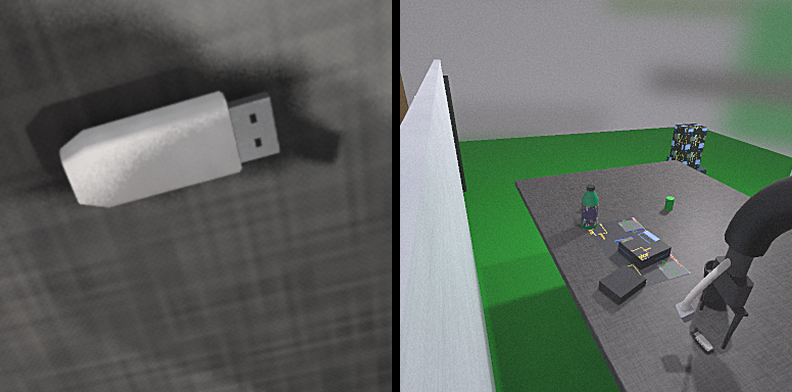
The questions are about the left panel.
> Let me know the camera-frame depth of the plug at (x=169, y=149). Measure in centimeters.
12.7 centimeters
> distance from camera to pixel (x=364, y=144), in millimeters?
142 millimeters
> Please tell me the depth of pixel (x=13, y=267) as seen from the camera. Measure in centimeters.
14.9 centimeters
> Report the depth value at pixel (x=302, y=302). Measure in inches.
6.7 inches
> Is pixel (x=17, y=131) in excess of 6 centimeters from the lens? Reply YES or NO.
YES
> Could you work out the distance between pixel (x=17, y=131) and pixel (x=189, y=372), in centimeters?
9.3 centimeters
